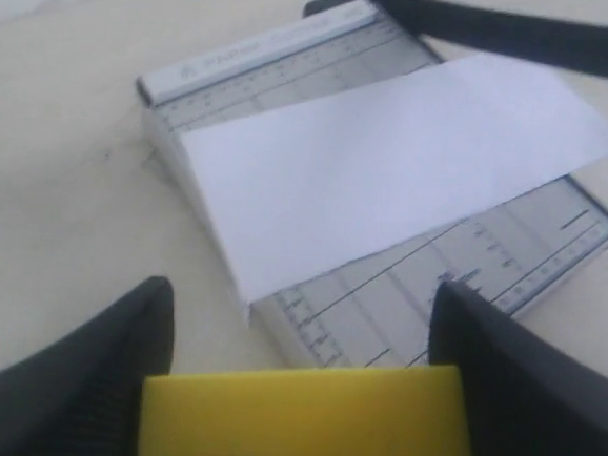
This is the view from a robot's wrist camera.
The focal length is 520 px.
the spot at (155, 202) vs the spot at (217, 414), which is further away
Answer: the spot at (155, 202)
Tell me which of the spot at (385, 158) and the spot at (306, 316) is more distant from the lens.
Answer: the spot at (385, 158)
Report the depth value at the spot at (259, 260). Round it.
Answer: approximately 25 cm
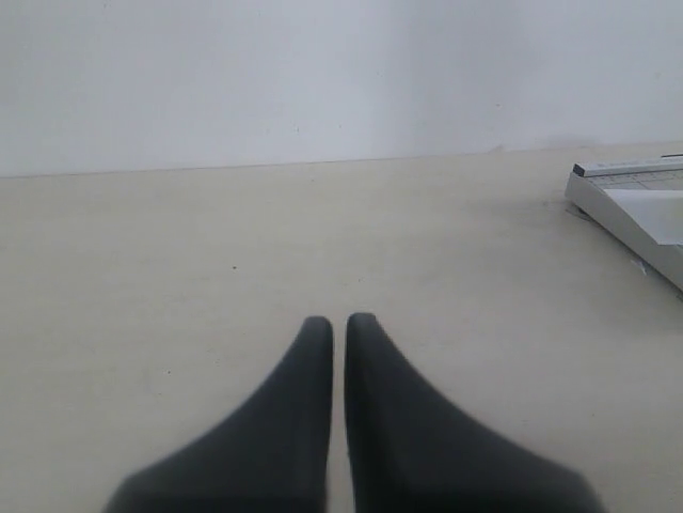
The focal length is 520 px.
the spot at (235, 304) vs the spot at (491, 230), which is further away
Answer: the spot at (491, 230)
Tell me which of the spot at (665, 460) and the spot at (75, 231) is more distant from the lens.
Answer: the spot at (75, 231)
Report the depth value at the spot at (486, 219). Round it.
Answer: approximately 56 cm
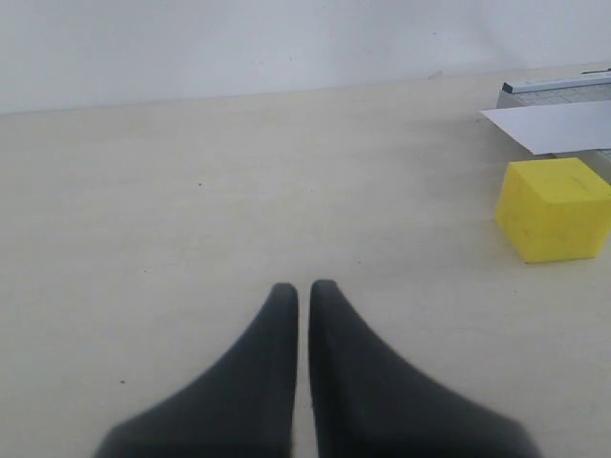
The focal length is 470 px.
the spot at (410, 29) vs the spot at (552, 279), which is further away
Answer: the spot at (410, 29)
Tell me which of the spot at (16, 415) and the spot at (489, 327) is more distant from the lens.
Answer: the spot at (489, 327)
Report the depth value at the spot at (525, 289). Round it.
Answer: approximately 35 cm
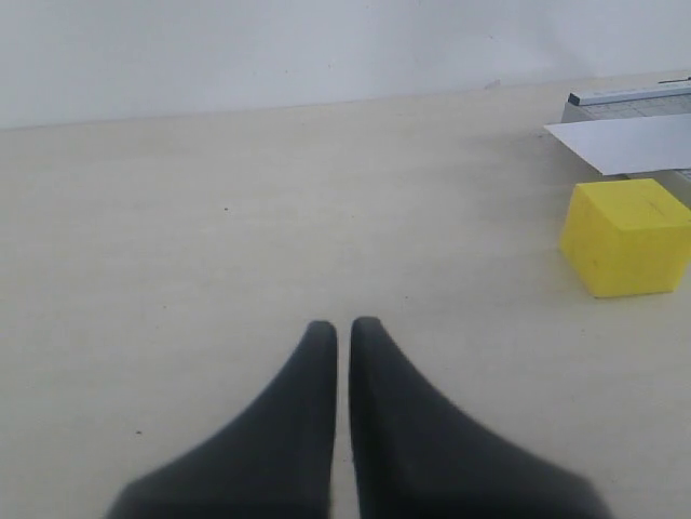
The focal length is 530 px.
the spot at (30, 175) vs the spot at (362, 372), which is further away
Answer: the spot at (30, 175)
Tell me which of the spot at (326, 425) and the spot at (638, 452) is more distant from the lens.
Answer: the spot at (638, 452)
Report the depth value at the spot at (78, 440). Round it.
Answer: approximately 28 cm
